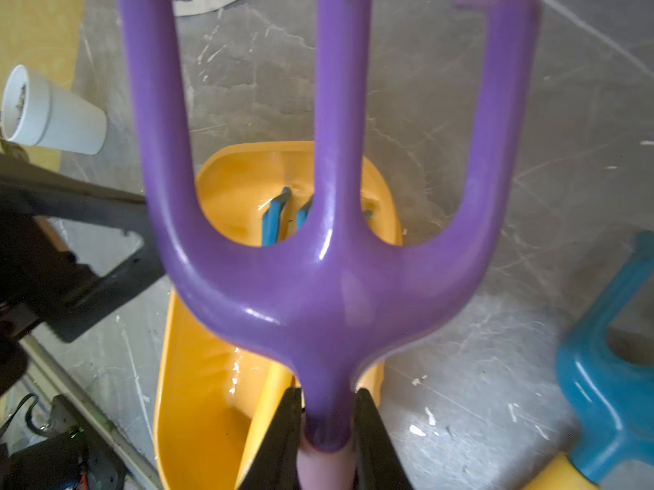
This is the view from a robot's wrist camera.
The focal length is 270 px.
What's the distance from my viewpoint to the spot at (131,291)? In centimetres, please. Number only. 9.5
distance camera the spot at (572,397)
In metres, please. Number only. 0.142
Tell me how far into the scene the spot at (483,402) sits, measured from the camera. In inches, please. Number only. 6.7
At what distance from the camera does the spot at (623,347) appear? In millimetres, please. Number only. 146
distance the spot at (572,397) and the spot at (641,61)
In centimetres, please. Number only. 16.7
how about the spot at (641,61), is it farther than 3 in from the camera Yes
